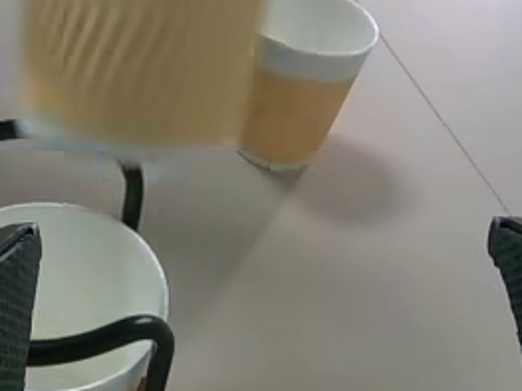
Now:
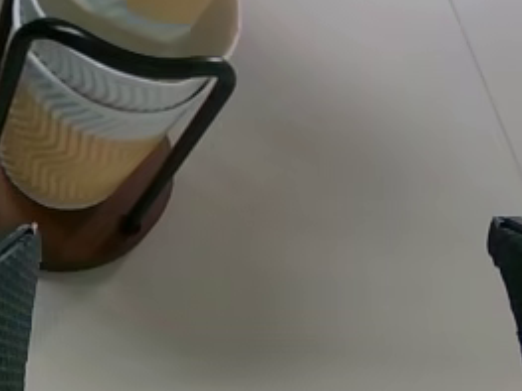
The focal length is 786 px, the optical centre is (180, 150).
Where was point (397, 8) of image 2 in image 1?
[415, 179]
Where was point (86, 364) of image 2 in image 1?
out of view
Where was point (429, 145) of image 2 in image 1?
[479, 318]
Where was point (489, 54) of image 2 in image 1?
out of view
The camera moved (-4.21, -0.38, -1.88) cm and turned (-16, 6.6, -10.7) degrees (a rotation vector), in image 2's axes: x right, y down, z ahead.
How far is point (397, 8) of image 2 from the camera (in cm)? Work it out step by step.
Same point in image 1: (415, 179)
Lens distortion: small
With the camera's turn undone = (415, 179) rotated by (16, -6.6, 10.7) degrees = (334, -6)
Shift in x = 334 - 397 = -63 px
Pixels from centre = 334 - 180 = 154 px
Depth = (focal length * move right - pixels from centre * move ahead) / shift = (786 * (-4.21) - 154 * (-1.88)) / (-63) = (-3309.06 - (-289.52)) / (-63) = -3019.54 / (-63) = 47.9 cm
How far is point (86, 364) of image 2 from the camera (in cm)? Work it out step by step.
Same point in image 1: out of view, so can't triangulate
Depth by eye ~ 28.9 cm
